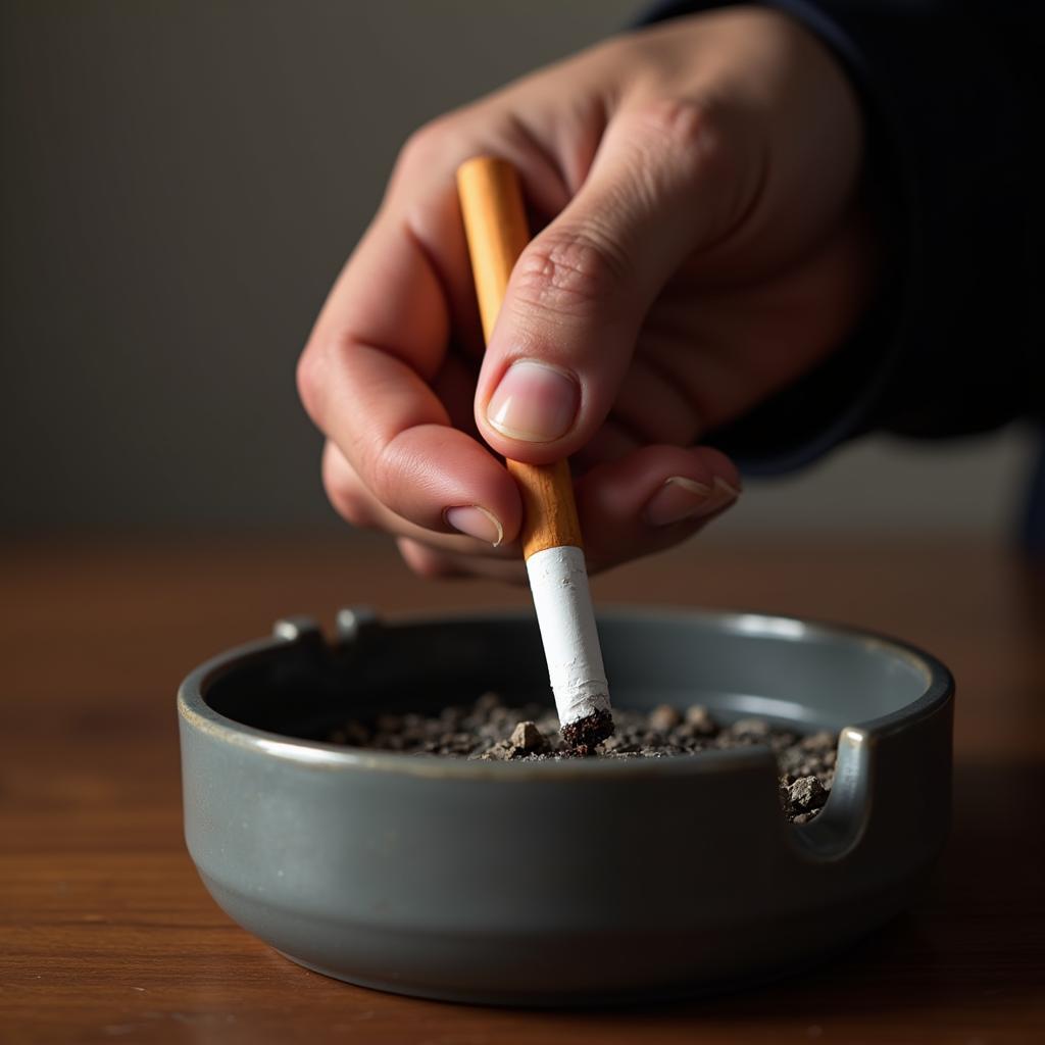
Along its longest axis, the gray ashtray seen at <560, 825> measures 12.3 centimeters.
